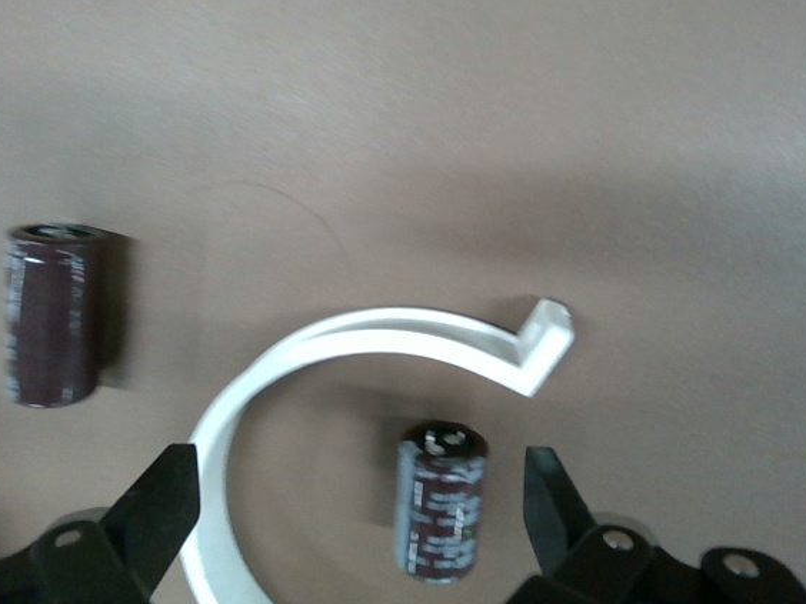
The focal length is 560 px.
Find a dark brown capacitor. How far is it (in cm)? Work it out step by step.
Location: (53, 260)
Opposite edges: (57, 224), (57, 406)
Apparent size = 406 - 224 = 182 px
Real size ≈ 6.5 cm
Depth = focal length * real size / apparent size = 560 * 6.5 / 182 = 20.0 cm
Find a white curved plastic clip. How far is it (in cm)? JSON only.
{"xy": [516, 361], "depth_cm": 17.6}
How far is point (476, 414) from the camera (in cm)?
20.4
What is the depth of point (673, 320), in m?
0.19
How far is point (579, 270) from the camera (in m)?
0.19
